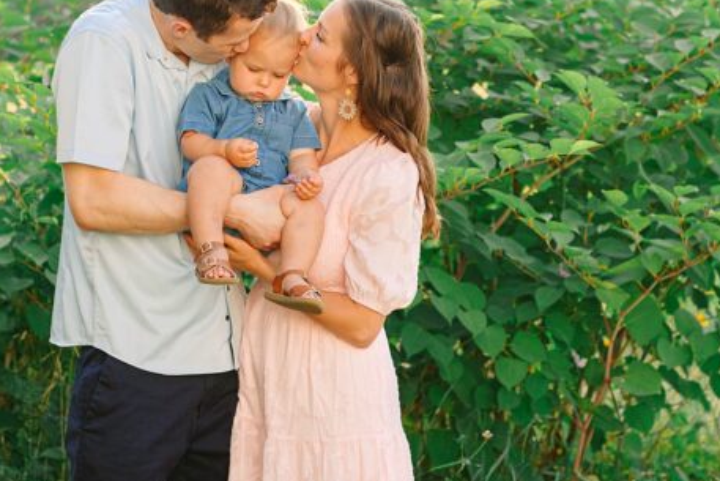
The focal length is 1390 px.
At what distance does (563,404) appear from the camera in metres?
4.52

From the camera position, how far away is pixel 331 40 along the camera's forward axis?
3125 millimetres

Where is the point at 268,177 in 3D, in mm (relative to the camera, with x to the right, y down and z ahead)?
(-208, -144, 3172)

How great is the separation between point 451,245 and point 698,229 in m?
0.72

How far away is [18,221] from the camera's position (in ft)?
13.5

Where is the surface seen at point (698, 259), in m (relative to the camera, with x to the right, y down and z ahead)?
(0.96, 0.05, 3.90)

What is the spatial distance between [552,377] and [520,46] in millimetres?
1018

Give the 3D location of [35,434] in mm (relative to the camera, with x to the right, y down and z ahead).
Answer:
(-1033, 617, 4471)

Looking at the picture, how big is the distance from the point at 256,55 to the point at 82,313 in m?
0.69

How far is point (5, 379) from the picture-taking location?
14.3ft

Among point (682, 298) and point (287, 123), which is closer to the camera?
point (287, 123)

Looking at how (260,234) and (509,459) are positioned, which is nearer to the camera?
(260,234)

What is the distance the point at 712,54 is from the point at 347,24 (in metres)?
1.45

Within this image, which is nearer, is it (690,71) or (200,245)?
(200,245)

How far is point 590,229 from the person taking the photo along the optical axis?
415cm

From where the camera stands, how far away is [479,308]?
158 inches

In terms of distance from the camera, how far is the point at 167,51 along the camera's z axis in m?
3.15

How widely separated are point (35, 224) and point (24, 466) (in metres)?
0.79

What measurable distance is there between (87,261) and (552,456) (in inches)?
79.3

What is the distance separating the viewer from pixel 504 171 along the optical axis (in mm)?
3855

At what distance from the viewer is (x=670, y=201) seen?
12.2ft
